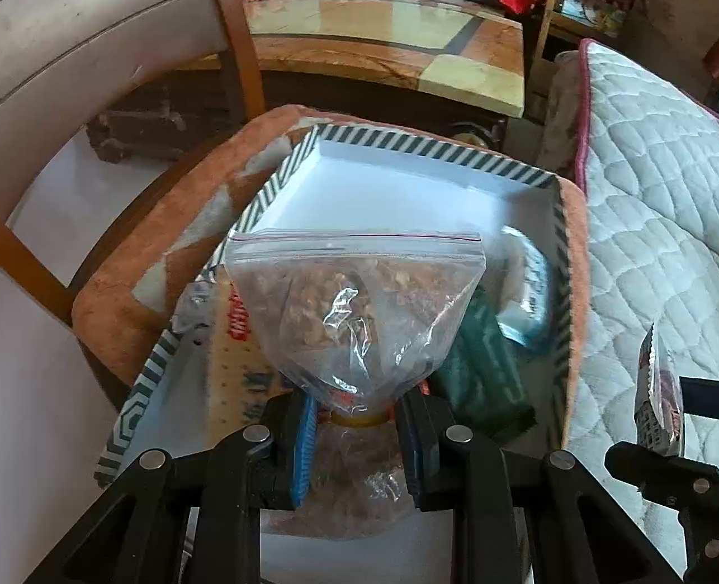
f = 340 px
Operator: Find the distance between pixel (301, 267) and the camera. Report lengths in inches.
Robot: 4.3 in
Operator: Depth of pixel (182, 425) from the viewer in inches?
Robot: 6.7 in
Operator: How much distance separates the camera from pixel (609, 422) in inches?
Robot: 8.0 in
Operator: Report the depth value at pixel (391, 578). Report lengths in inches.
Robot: 5.1 in
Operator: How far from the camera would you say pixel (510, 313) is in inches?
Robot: 7.2 in
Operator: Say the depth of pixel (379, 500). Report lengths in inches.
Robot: 3.9 in
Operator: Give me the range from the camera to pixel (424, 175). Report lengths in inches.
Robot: 11.5 in
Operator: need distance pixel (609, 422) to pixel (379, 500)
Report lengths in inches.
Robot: 8.6 in
